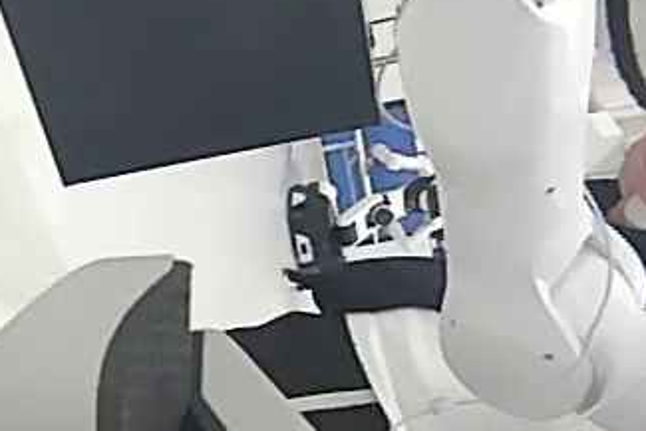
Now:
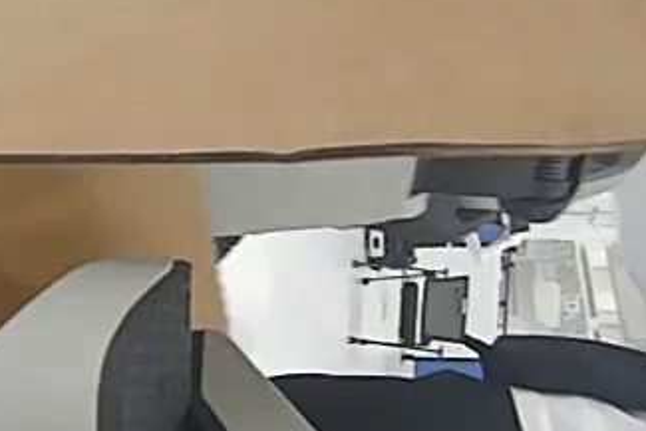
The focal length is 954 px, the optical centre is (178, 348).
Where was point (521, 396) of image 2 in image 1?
[357, 320]
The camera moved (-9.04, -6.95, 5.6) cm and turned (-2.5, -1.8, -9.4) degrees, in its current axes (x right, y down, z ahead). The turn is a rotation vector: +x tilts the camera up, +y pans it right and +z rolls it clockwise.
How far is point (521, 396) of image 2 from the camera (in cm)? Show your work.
Match in image 1: (357, 320)
Lens distortion: small
Without the rotation = (357, 320) rotated by (2.5, 1.8, 9.4) degrees = (394, 310)
Parallax in x = 394 - 521 = -127 px
Pixels from centre = 394 - 178 = 216 px
Depth = (focal length * move right - pixels from centre * move ahead) / parallax = (954 * (-9.04) - 216 * 5.6) / (-127) = (-8624.16 - 1209.6) / (-127) = -9833.76 / (-127) = 77.4 cm
